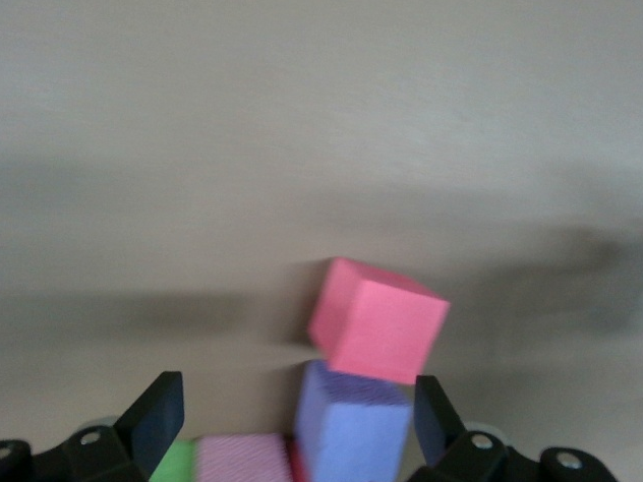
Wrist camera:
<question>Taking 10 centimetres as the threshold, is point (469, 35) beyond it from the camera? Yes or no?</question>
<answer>yes</answer>
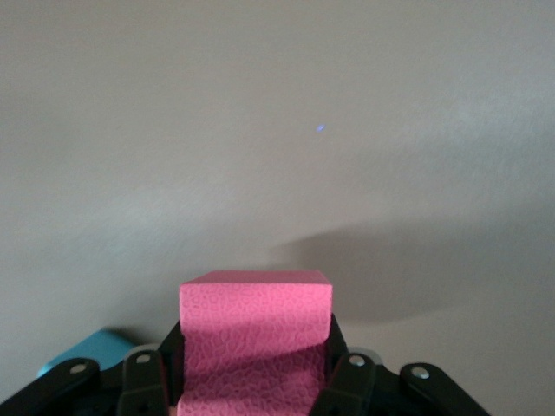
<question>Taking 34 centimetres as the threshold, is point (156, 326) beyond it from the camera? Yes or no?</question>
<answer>no</answer>
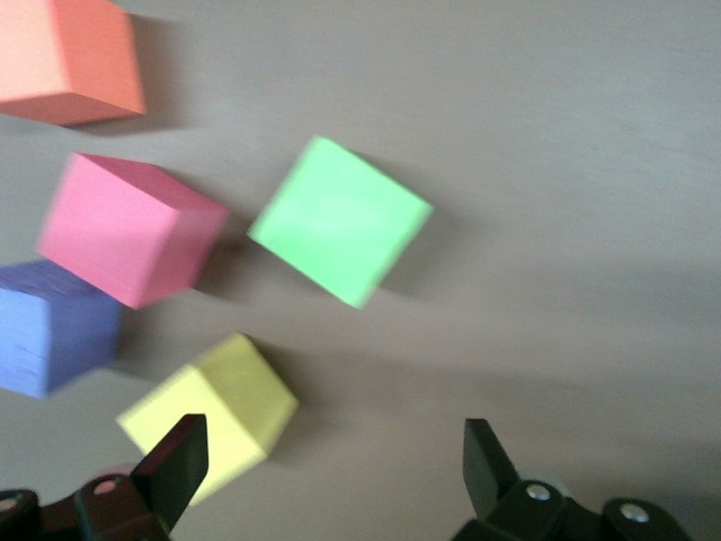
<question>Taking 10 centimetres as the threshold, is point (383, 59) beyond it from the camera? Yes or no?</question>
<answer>yes</answer>
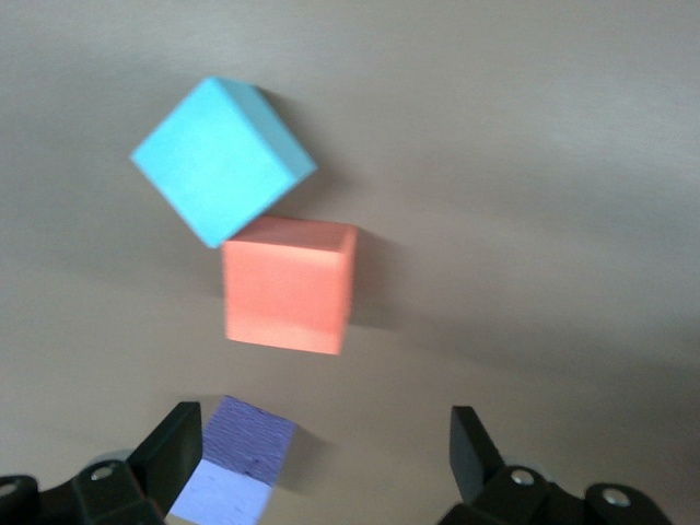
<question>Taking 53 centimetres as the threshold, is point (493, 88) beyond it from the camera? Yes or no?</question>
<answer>no</answer>
